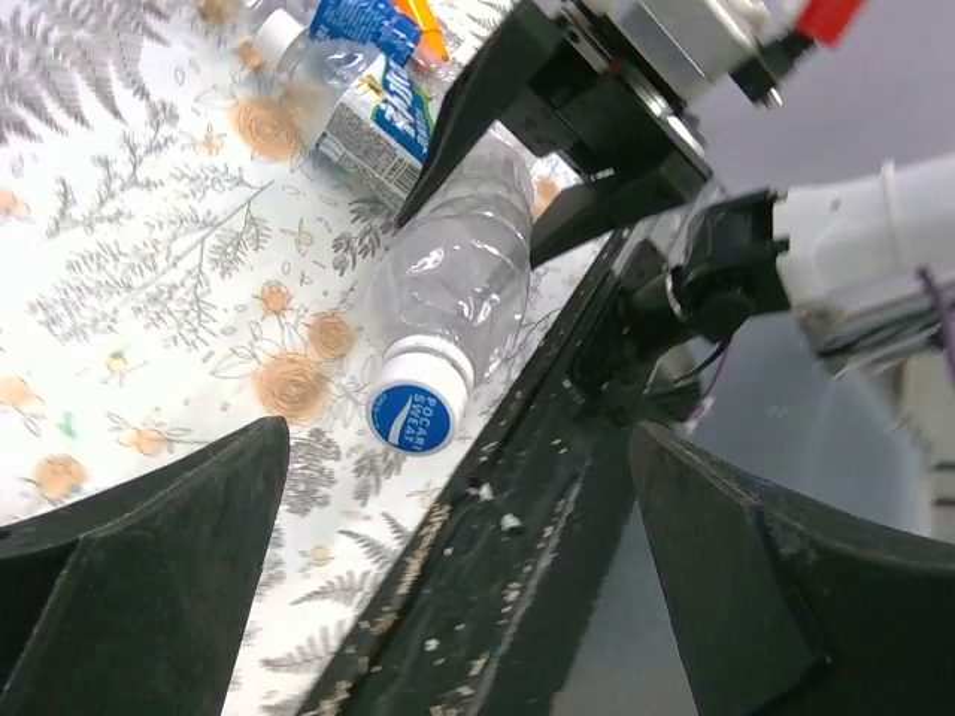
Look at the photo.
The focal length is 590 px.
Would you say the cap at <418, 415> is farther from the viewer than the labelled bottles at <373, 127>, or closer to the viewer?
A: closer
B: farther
A
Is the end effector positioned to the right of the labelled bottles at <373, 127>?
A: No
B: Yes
B
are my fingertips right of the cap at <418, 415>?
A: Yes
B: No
A
